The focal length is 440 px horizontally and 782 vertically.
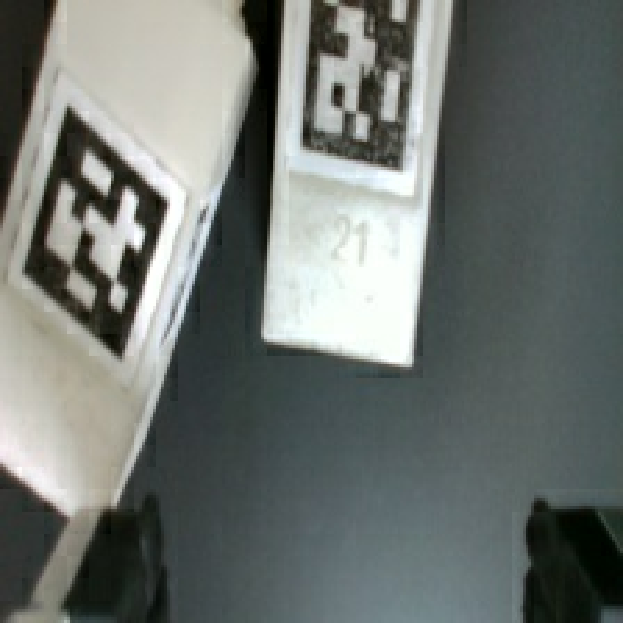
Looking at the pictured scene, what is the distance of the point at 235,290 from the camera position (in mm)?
114

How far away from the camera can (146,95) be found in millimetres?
80

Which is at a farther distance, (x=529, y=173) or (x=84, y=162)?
(x=529, y=173)

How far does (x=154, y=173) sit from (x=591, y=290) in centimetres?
11.3

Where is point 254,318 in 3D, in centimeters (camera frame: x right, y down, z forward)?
(-1.6, 0.2, 11.5)

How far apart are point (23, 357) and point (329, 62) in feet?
0.22

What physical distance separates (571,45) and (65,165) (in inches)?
4.66

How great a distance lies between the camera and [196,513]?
0.12 meters

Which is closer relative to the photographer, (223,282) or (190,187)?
(190,187)

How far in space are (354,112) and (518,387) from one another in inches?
2.87

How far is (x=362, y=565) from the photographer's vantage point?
126 mm

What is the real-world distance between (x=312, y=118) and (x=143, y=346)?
4.1 centimetres

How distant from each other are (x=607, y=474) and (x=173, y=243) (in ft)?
0.41

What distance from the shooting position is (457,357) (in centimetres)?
12.1

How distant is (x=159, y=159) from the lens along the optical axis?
8.2 cm

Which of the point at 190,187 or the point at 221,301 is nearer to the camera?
the point at 190,187

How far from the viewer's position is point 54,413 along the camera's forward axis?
0.09 m

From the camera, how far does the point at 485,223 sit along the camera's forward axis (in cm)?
11.7

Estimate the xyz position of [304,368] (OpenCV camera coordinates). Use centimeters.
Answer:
(-0.3, 0.9, 11.8)

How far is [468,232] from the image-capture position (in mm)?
117

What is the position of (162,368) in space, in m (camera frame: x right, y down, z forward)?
(-0.035, 0.008, 0.102)
